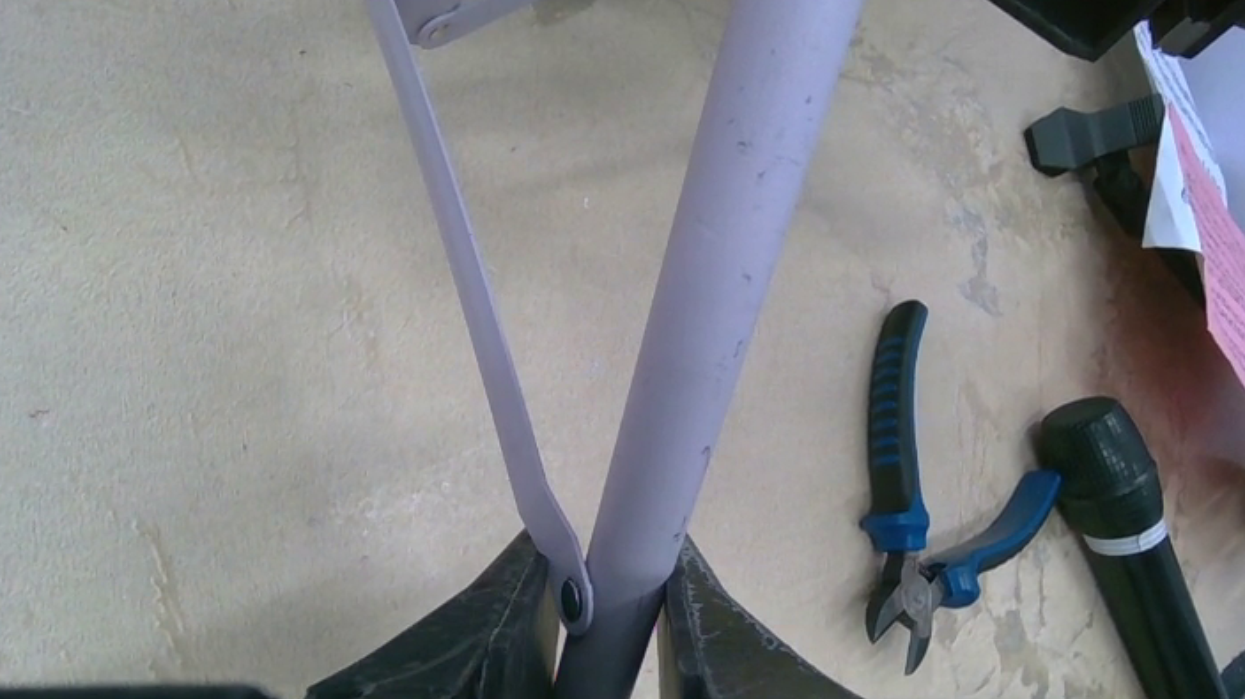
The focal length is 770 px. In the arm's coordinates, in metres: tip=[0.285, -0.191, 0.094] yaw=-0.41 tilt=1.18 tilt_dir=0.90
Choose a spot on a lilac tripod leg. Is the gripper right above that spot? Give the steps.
Lilac tripod leg: pixel (787, 36)
Going straight down, the gripper lands at: (467, 568)
Error right in the picture: about -0.026 m (as if seen from straight overhead; perspective puts the point's pixel right of the landing spot)
Error up in the picture: about 0.044 m
Picture right, in the arm's axes = (cos(yaw), sin(yaw)) = (cos(-0.41), sin(-0.41)) = (0.917, -0.399)
Picture up, in the arm's axes = (-sin(yaw), cos(yaw)) = (0.399, 0.917)
Move = error right * picture right + error up * picture up = -0.026 * (0.917, -0.399) + 0.044 * (0.399, 0.917) = (-0.006, 0.051) m
New position = tip + move = (0.285, -0.191) + (-0.006, 0.051) = (0.279, -0.140) m
Length of the move = sqrt((-0.006)^2 + 0.051^2) = 0.051 m
Lined up (within 0.02 m)? 0.051 >= 0.02, so no
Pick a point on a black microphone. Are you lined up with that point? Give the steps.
Black microphone: pixel (1090, 446)
Going straight down, the gripper lands at: (467, 568)
Error right in the picture: about 0.284 m
Error up in the picture: about 0.064 m
Picture right, in the arm's axes = (cos(yaw), sin(yaw)) = (cos(-0.41), sin(-0.41)) = (0.917, -0.399)
Picture up, in the arm's axes = (-sin(yaw), cos(yaw)) = (0.399, 0.917)
Move = error right * picture right + error up * picture up = 0.284 * (0.917, -0.399) + 0.064 * (0.399, 0.917) = (0.286, -0.055) m
New position = tip + move = (0.285, -0.191) + (0.286, -0.055) = (0.571, -0.246) m
Length of the move = sqrt(0.286^2 + (-0.055)^2) = 0.291 m
Lined up (within 0.02 m)? 0.291 >= 0.02, so no
